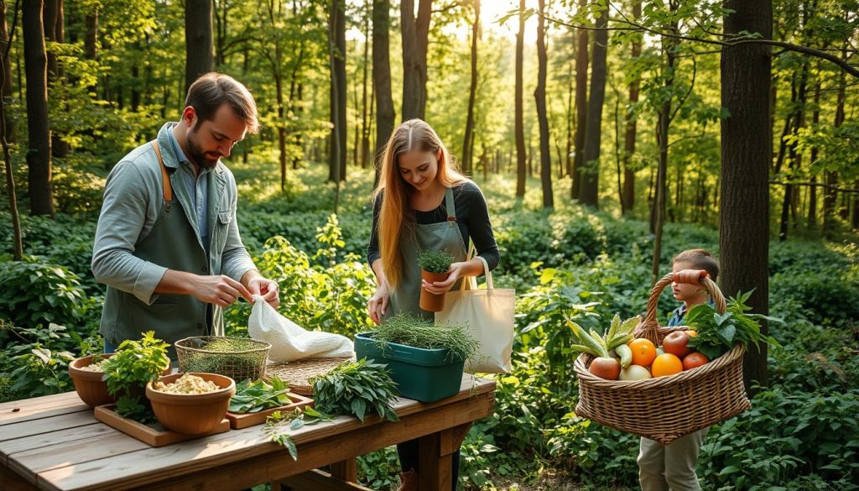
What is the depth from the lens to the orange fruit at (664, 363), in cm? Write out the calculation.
Opposite edges: (650, 367), (683, 367)
True size parallel to the image plane ≈ 12.8 cm
Size in pixels = 683 − 650 = 33 px
Focal length ≈ 620 px
Depth = focal length × true size / size in pixels = 620 × 12.8 / 33 = 240.5 cm
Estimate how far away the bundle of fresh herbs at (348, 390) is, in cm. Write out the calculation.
Opposite edges: (312, 389), (398, 389)
True size parallel to the image plane ≈ 29.8 cm
Size in pixels = 398 − 312 = 86 px
Depth = focal length × true size / size in pixels = 620 × 29.8 / 86 = 214.8 cm
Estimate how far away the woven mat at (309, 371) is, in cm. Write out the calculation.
Opposite edges: (266, 368), (354, 359)
True size parallel to the image plane ≈ 35.7 cm
Size in pixels = √((354 − 266)² + (368 − 359)²) = 88 px
Depth = focal length × true size / size in pixels = 620 × 35.7 / 88 = 251.5 cm
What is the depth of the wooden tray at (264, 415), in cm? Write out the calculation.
Opposite edges: (230, 427), (313, 399)
True size parallel to the image plane ≈ 28.0 cm
Size in pixels = √((313 − 230)² + (427 − 399)²) = 88 px
Depth = focal length × true size / size in pixels = 620 × 28.0 / 88 = 197.3 cm
